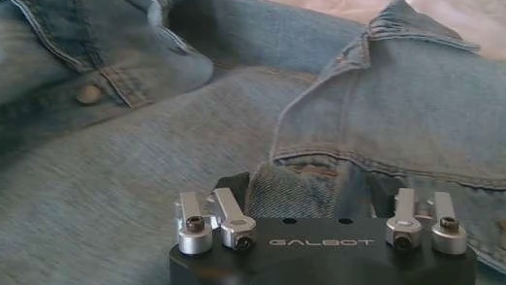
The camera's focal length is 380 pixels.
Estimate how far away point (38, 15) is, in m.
0.25
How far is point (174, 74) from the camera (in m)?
0.32
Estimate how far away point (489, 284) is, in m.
0.18
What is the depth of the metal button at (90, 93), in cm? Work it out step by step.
Physical span ≈ 1.7 cm
Opposite edges: (81, 103), (97, 86)
Apparent span = √((97 - 81)² + (103 - 86)²) = 23 px
Distance = focal length · physical span / apparent span = 380 · 1.7 / 23 = 28.1 cm
